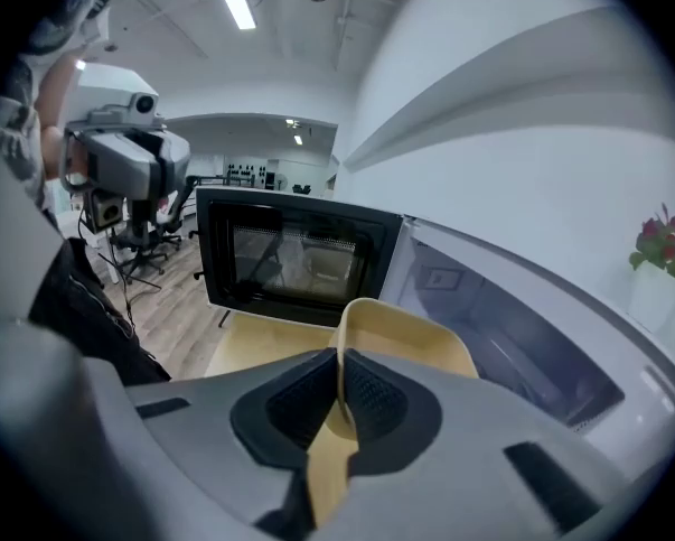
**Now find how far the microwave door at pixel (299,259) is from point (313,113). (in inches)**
It's about 124.8 inches.

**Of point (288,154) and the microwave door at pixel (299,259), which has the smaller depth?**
The microwave door at pixel (299,259), it seems.

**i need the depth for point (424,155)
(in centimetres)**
Roughly 69.5 centimetres.

